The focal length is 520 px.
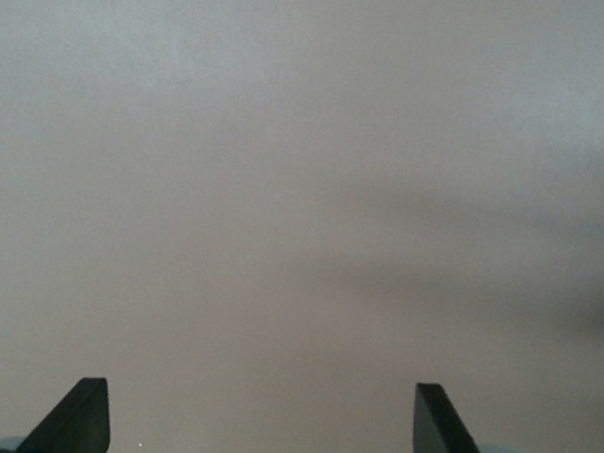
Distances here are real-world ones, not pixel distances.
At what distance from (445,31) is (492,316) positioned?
335mm

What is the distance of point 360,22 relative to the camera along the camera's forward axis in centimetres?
55.5

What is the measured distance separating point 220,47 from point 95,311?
34.6 cm

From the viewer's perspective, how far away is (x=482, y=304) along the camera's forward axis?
62.4 centimetres

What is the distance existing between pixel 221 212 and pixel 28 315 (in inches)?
10.76

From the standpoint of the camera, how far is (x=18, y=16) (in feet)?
1.82

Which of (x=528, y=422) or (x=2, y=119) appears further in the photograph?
(x=528, y=422)

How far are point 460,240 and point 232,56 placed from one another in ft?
1.09

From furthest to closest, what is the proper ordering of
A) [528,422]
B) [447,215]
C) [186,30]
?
[528,422]
[447,215]
[186,30]

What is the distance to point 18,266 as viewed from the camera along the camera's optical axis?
0.61 meters

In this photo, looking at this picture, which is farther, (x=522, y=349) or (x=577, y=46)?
(x=522, y=349)

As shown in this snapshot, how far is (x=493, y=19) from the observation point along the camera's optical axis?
1.817 ft

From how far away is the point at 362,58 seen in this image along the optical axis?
563 millimetres

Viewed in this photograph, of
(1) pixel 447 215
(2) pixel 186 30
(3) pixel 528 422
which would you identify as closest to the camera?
(2) pixel 186 30

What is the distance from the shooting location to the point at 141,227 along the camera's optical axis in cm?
60.5

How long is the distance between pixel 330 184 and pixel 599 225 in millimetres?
317

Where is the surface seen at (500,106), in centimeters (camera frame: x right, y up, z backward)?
(22.0, 13.3, -57.4)

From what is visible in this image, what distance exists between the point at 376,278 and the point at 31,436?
52.2cm

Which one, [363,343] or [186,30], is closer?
[186,30]

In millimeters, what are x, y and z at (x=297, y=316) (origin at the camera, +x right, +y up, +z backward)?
(-5, -109, -628)

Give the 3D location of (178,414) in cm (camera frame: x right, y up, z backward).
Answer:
(-15.6, -23.8, -65.7)

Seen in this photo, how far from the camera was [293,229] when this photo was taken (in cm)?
60.5

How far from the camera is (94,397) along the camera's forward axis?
140 mm
